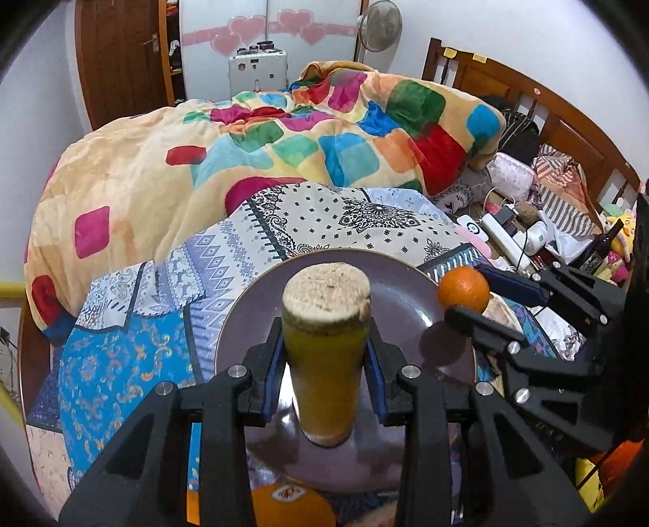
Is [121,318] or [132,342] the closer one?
[132,342]

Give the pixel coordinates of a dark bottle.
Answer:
[604,247]

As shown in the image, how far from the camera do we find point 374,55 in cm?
136.6

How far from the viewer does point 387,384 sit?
0.241 feet

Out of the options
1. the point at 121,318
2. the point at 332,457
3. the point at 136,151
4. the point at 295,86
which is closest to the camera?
the point at 332,457

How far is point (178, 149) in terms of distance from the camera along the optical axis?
40.1 cm

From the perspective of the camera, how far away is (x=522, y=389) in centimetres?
7.6

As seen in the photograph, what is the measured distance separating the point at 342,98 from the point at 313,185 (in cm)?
50.4

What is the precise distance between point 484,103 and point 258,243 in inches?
24.17

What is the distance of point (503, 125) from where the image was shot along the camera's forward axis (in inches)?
16.67

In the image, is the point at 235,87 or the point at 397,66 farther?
the point at 397,66

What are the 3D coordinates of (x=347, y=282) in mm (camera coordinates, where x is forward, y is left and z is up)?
(92, -8, -8)

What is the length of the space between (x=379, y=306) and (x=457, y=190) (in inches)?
20.21

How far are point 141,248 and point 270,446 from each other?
13.01 inches

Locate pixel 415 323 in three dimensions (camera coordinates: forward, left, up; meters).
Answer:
(0.195, -0.075, -0.052)

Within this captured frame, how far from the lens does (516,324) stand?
17.8 cm

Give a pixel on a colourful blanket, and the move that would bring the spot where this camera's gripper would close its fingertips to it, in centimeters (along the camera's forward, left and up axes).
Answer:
(284, 134), offset (34.9, 8.7, 30.7)

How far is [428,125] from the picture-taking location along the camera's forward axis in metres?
0.50

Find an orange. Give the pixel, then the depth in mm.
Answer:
(463, 288), 133 mm

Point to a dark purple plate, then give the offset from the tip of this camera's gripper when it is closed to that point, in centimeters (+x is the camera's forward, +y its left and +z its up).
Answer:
[252,337], offset (4.7, 5.5, -2.2)

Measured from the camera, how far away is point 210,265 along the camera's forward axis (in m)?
0.30
